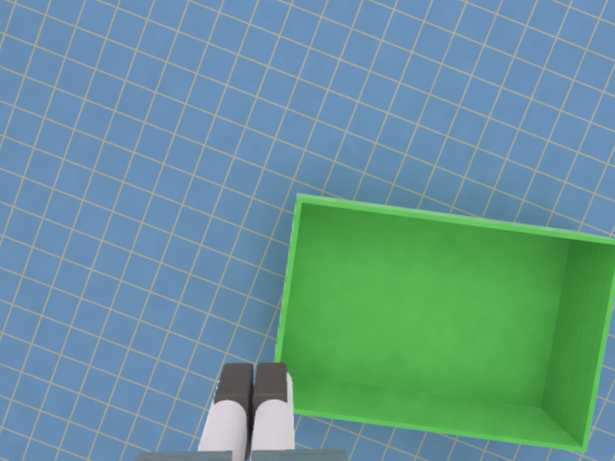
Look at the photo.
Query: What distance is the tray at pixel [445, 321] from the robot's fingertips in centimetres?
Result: 17 cm.
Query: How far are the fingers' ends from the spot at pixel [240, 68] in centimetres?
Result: 19 cm.
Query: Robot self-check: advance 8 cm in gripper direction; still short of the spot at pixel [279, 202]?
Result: Yes.
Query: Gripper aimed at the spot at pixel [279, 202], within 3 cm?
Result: No.
